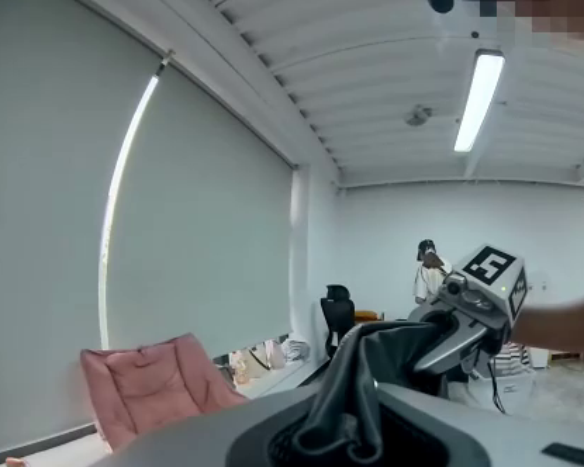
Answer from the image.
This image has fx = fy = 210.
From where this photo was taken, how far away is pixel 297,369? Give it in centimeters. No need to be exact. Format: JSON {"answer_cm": 188}
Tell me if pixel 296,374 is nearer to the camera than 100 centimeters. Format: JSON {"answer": false}
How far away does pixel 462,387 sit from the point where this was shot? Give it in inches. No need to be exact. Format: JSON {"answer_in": 53}
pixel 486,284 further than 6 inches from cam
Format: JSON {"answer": true}
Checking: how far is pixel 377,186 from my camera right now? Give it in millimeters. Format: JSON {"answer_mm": 3193}
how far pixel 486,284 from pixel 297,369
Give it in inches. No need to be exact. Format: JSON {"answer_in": 85}
